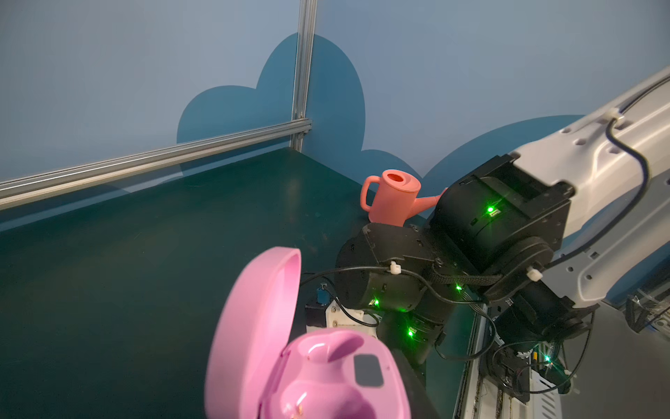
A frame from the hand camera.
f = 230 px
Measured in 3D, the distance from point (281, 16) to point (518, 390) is 86.7 centimetres.
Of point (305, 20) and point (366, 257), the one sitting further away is point (305, 20).
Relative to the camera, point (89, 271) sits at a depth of 35.7 centimetres.
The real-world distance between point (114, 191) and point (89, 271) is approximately 19.6 centimetres.
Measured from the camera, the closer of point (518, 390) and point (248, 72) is point (518, 390).
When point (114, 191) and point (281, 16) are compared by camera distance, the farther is point (281, 16).
